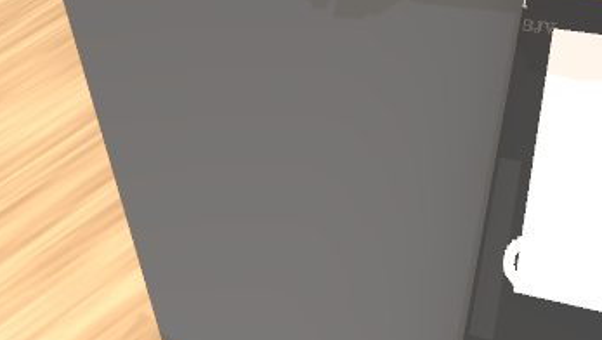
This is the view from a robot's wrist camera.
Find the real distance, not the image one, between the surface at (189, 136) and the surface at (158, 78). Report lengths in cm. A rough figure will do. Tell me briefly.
My estimate is 2 centimetres.
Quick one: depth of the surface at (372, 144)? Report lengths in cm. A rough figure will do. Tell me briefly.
The surface at (372, 144) sits about 22 centimetres away.
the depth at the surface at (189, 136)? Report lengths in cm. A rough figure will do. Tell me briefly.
Approximately 22 centimetres.
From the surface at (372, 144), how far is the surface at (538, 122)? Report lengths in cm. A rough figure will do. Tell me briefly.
The distance is about 4 centimetres.
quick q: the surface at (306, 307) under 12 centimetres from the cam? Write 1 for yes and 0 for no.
0
